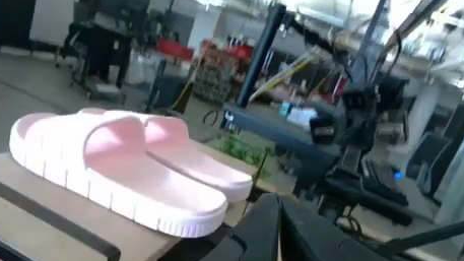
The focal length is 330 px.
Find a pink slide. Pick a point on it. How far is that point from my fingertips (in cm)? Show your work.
Where the fingertips would meet: at (279, 208), depth: about 11.0 cm
Pink slide: at (81, 148), depth: about 30.7 cm
Ahead = object depth - fingertip depth = 30.7 - 11.0 = 19.7 cm
Right of the fingertips: about -16.7 cm
Down from the fingertips: about -2.1 cm
Distance = sqrt(ahead^2 + right^2 + down^2) = sqrt(19.7^2 + (-16.7)^2 + (-2.1)^2) = 25.9 cm
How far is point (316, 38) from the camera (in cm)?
132.3
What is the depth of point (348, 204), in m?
0.816
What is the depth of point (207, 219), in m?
0.304
